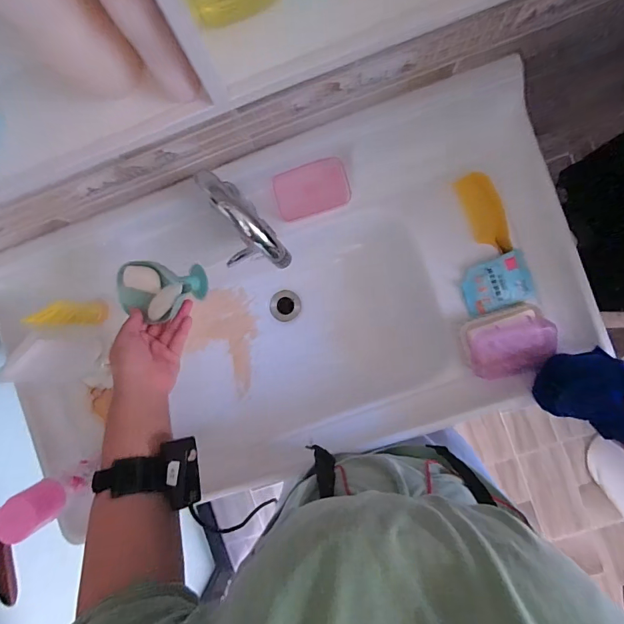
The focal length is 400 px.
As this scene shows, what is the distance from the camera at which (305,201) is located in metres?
0.632

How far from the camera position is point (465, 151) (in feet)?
2.034

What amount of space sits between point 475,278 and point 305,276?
0.297 meters

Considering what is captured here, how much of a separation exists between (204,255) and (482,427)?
113.0 centimetres

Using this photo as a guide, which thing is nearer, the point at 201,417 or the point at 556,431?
the point at 201,417

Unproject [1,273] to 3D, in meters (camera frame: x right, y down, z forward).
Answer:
(-0.492, -0.061, 0.618)

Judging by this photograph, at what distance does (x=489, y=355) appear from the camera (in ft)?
1.880

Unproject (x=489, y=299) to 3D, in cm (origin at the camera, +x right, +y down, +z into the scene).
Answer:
(26.8, -1.8, 61.4)

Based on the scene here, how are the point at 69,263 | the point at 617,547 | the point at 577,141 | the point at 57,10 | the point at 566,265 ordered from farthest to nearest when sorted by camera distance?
the point at 617,547 → the point at 577,141 → the point at 69,263 → the point at 566,265 → the point at 57,10

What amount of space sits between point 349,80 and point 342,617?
1.775 feet

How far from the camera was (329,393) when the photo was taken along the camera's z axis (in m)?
0.747

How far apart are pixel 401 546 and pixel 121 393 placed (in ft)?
1.076

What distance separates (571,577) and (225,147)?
567 mm

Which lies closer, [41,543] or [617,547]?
[41,543]

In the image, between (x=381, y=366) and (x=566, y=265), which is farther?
(x=381, y=366)

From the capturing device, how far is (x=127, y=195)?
57.2 cm

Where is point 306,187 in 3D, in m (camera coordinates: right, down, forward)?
(-0.010, -0.192, 0.625)

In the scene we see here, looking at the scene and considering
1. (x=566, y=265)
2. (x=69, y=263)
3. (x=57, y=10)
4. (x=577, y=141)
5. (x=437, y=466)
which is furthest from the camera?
(x=577, y=141)

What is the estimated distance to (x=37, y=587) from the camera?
2.074 ft

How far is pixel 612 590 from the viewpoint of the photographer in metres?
1.361

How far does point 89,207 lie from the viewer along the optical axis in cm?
55.7

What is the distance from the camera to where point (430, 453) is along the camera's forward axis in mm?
569

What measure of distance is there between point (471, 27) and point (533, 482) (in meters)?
1.392
